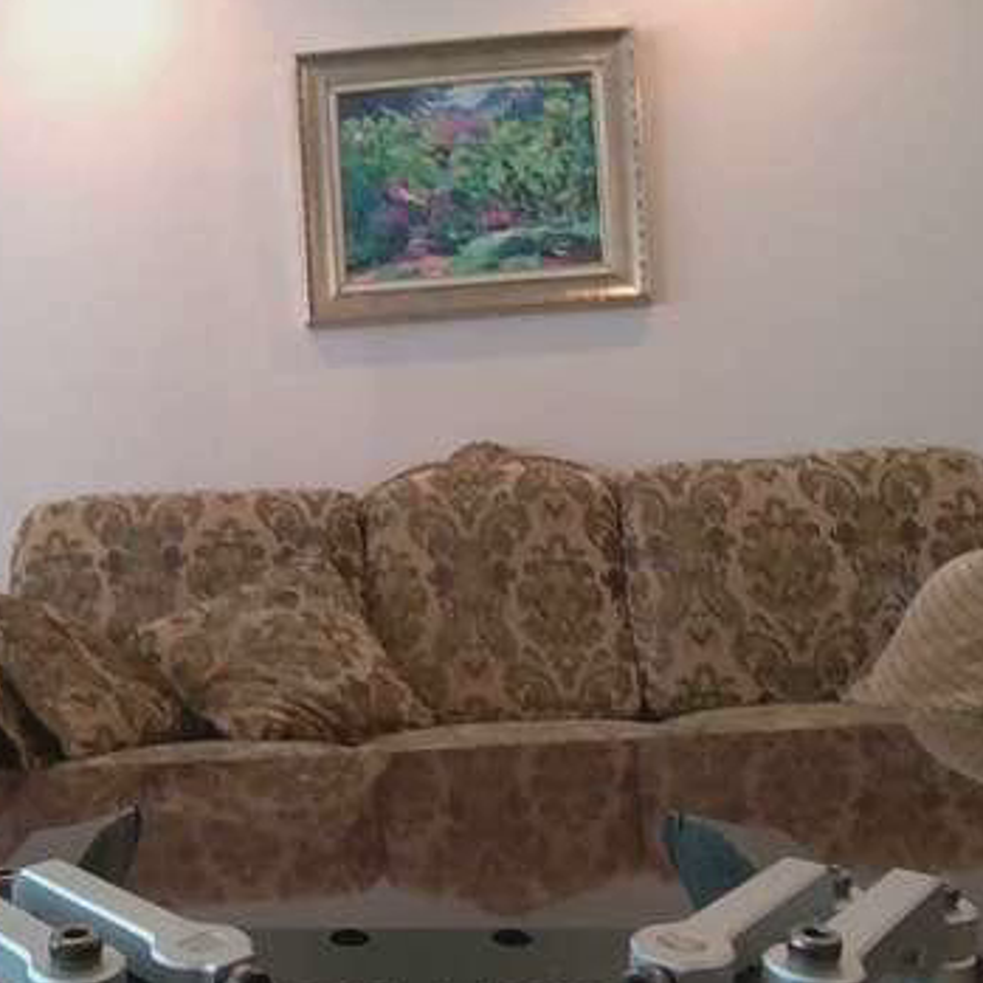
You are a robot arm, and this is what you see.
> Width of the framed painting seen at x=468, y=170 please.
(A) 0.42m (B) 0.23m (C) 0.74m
(C) 0.74m
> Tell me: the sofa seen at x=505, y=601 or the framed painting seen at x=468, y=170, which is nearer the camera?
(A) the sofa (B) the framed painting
(A) the sofa
